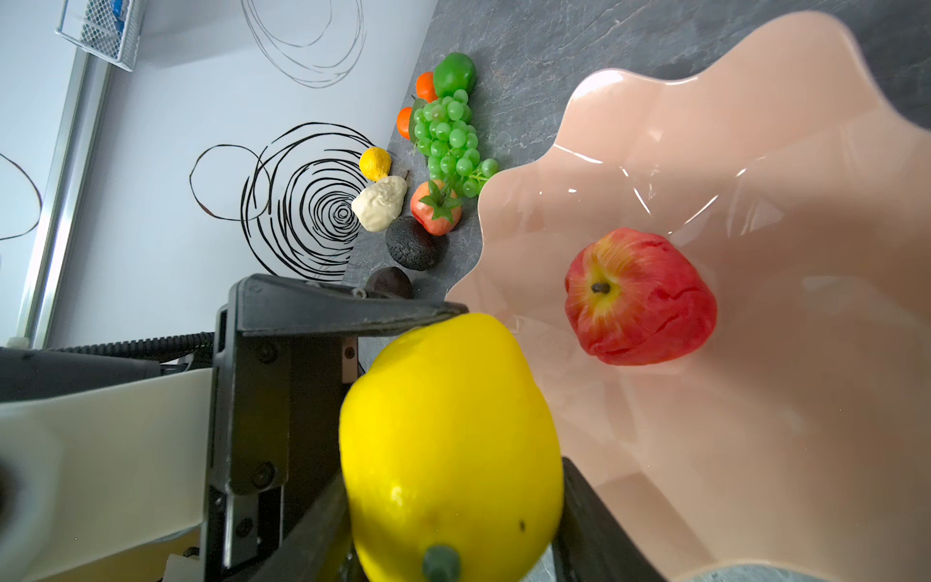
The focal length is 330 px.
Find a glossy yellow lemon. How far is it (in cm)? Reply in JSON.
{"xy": [447, 431], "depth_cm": 6.5}
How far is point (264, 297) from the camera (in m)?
0.111
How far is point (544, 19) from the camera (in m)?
0.353
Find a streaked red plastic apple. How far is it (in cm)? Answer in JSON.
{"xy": [641, 306], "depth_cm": 15.2}
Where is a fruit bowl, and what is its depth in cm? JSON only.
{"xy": [754, 449], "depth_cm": 14.4}
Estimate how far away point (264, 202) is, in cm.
59.7
